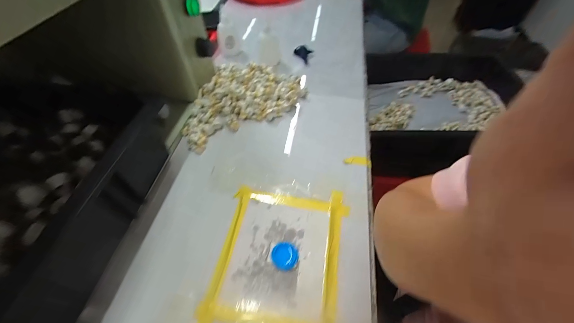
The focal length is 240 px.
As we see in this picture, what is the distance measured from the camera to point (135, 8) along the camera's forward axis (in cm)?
30.8

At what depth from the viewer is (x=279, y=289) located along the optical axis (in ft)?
0.836

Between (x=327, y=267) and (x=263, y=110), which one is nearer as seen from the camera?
(x=327, y=267)

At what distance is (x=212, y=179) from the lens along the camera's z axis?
1.119 ft

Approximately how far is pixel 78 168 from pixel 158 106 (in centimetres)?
16.4

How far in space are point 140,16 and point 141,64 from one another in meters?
0.066

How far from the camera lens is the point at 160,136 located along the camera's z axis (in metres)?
0.404

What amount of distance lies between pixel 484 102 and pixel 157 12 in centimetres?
75.6

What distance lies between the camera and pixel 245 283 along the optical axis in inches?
10.13

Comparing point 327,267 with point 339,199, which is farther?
point 339,199

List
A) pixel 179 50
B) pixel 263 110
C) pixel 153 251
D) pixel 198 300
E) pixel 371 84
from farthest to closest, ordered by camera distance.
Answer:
pixel 371 84
pixel 263 110
pixel 179 50
pixel 153 251
pixel 198 300

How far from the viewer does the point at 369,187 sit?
1.117 ft

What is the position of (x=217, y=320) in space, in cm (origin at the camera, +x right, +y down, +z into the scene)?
(-6.9, 15.7, 23.9)

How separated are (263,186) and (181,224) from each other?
11.6cm

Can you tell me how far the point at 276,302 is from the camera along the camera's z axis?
24.8 cm

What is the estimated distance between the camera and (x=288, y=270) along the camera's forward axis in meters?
0.266

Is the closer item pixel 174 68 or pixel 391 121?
pixel 174 68

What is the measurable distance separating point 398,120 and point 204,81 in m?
0.480

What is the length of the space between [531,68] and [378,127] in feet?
6.796

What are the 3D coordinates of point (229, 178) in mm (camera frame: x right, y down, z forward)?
(-81, 24, 340)

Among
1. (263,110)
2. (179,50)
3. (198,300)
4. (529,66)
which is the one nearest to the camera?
(198,300)

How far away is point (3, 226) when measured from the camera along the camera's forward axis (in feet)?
0.698

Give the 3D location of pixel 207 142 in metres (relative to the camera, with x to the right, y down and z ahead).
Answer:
(-0.126, -0.030, 0.385)
